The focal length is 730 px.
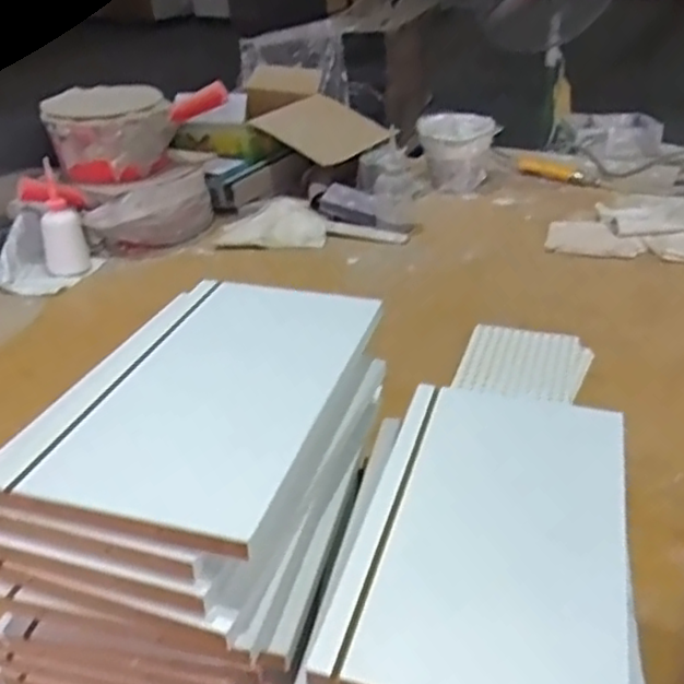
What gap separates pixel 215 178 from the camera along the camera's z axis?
1276 millimetres

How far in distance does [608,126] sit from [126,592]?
1.439m

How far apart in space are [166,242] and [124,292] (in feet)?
0.548

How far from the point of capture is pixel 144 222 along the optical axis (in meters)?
1.169

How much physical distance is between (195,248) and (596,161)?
780mm

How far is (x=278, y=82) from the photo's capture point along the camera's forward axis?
1.482m

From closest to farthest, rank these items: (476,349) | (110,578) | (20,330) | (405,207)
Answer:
1. (110,578)
2. (476,349)
3. (20,330)
4. (405,207)

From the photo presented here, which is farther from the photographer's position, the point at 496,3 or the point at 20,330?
the point at 496,3

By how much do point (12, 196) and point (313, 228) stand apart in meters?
0.488

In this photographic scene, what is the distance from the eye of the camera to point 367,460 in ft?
1.596

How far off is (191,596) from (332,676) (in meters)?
0.076

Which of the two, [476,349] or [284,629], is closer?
[284,629]

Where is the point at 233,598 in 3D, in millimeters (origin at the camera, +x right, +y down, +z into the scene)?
(-53, 124, 352)

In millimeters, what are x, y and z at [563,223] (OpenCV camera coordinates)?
(351, -188, 1155)

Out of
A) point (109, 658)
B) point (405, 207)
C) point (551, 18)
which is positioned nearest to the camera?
point (109, 658)

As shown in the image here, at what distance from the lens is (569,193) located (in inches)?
49.95

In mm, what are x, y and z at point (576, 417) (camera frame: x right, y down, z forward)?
(160, 52, 496)

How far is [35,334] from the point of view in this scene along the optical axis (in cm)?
96.4

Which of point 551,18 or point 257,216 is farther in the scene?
point 551,18

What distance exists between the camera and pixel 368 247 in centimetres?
113.6

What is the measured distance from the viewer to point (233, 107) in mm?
1296

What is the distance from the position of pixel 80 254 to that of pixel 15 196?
0.557ft

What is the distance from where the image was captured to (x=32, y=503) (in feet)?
1.187
